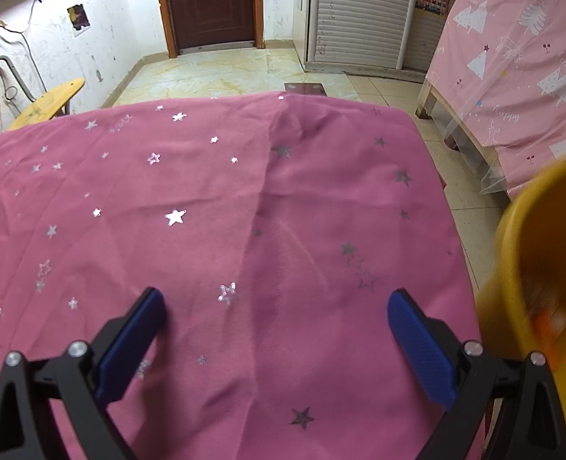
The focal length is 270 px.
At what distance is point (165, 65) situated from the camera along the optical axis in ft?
6.216

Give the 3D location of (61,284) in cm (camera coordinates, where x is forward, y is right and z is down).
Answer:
(10.9, -12.0, 3.1)

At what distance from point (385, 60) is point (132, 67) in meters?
2.124

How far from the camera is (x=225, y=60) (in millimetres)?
1873

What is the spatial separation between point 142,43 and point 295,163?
2.672m

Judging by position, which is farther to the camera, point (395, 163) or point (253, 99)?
point (253, 99)

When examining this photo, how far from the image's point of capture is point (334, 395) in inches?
3.57

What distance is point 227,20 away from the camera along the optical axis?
71.53 inches

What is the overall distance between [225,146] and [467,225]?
124.9cm

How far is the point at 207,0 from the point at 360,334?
8.515 ft

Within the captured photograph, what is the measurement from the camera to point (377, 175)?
15.1cm

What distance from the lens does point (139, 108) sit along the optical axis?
7.59 inches

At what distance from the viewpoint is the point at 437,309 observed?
0.110m

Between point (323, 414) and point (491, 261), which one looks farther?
point (491, 261)

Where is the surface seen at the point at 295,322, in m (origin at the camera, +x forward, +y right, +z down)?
(0.108, 0.005, 0.038)

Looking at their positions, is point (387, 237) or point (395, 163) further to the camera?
point (395, 163)

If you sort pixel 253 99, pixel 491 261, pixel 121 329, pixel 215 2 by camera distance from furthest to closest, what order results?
pixel 215 2 > pixel 491 261 > pixel 253 99 > pixel 121 329

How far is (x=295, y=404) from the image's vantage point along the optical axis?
89 millimetres

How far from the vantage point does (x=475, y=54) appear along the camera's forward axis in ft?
2.772

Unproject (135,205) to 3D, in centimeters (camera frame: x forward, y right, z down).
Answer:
(13.9, -8.4, -1.4)

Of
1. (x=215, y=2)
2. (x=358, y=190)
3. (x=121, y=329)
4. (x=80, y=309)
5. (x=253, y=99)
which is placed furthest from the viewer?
(x=215, y=2)

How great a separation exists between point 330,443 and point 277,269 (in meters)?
0.079

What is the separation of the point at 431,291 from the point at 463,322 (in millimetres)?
25
